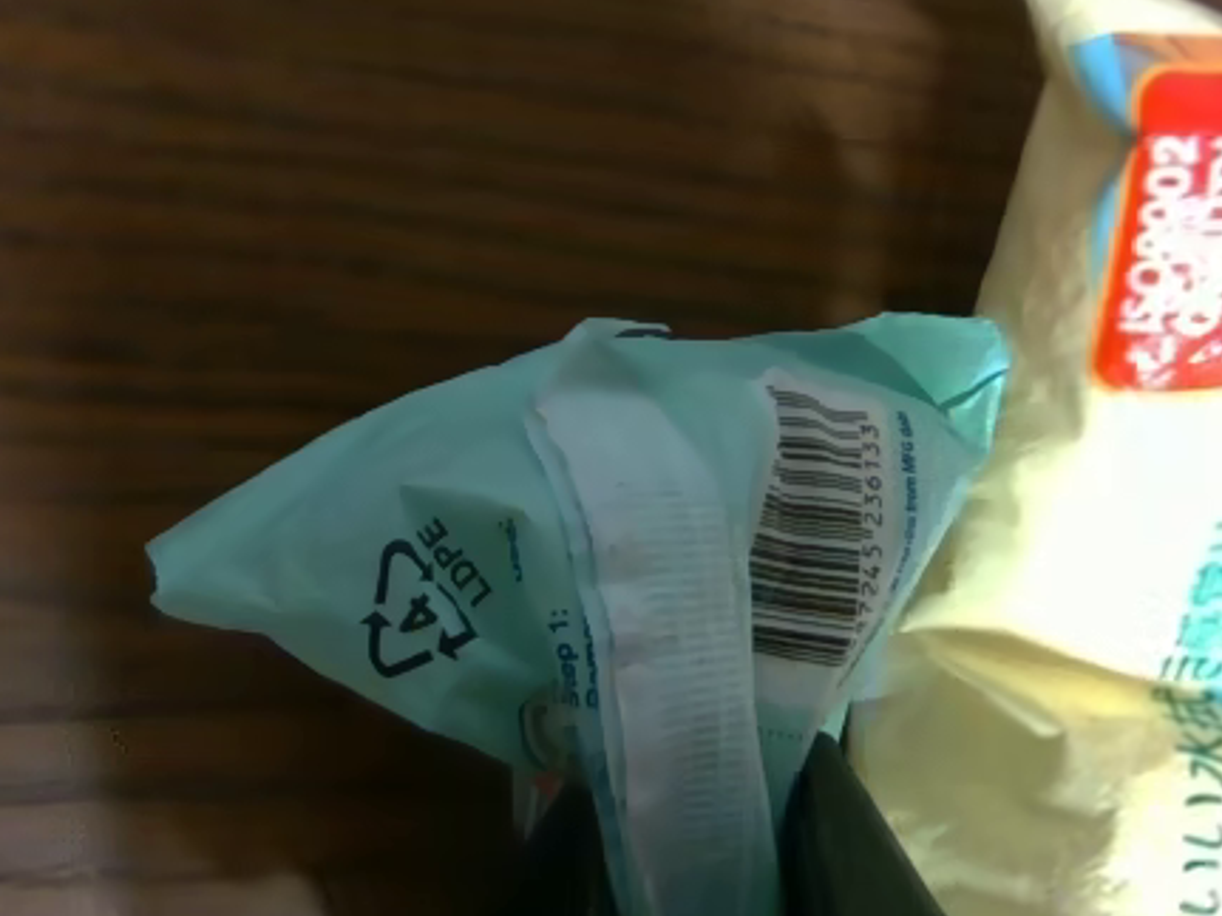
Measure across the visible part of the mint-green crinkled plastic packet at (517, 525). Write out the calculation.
Physical span ≈ 5.4 cm
Opposite edges: (317, 442), (867, 671)
Span in pixels = √((867 - 317)² + (671 - 442)²) = 596 px
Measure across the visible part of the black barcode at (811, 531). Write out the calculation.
Physical span ≈ 2.2 cm
Opposite edges: (798, 659), (825, 405)
Span in pixels = √((825 - 798)² + (659 - 405)²) = 255 px
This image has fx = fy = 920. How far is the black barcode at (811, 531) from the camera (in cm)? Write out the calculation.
Distance from the camera = focal length × physical span / span in pixels = 920 × 2.2 / 255 = 7.9 cm
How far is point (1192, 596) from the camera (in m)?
0.097
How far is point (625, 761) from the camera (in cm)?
6.9
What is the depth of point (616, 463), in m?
0.074
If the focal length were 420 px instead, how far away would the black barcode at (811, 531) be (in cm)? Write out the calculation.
Distance from the camera = focal length × physical span / span in pixels = 420 × 2.2 / 255 = 3.6 cm
